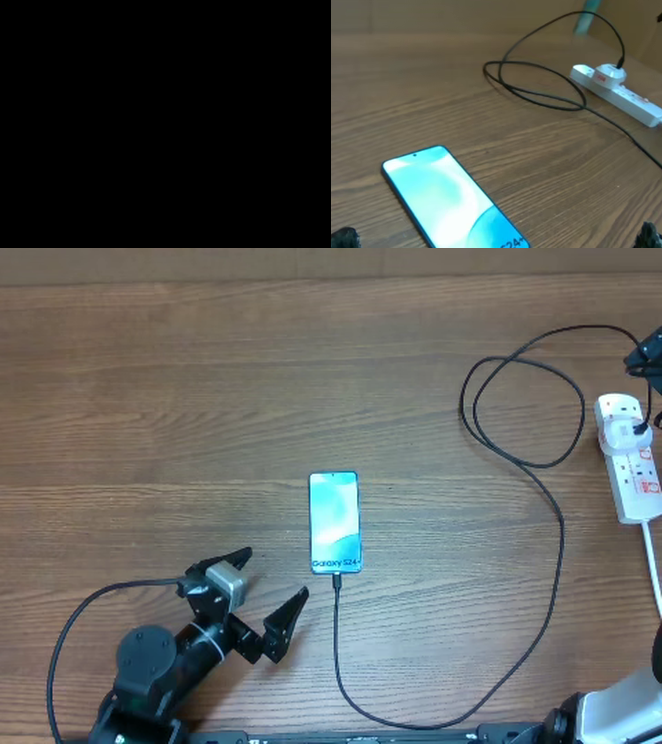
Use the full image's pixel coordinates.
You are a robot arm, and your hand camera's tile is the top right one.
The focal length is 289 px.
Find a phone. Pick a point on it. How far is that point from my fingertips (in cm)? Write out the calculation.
Where the fingertips would meet: at (499, 244), depth ≈ 9.5 cm
Phone: at (456, 216), depth ≈ 26.4 cm
Forward = object depth - fingertip depth = 26.4 - 9.5 = 16.9 cm
Right of the fingertips ≈ -4.1 cm
Down from the fingertips ≈ 3.4 cm
Total distance = sqrt(forward^2 + right^2 + down^2) = sqrt(16.9^2 + (-4.1)^2 + 3.4^2) = 17.7 cm
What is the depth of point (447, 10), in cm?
64.0
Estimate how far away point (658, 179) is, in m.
0.409
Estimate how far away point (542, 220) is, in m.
0.297
